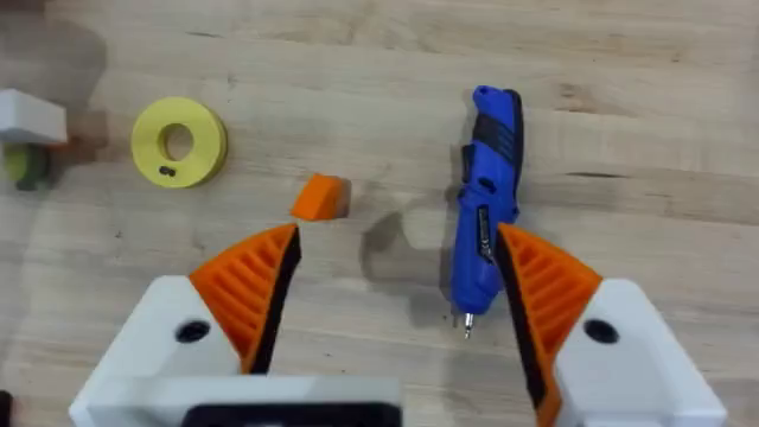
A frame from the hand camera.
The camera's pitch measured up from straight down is 4 degrees.
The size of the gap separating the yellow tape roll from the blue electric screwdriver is 22.1 centimeters.
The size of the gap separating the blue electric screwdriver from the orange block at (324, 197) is 10.2 centimeters.
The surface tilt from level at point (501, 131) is 4 degrees.
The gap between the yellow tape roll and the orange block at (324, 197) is 10.1 centimeters.
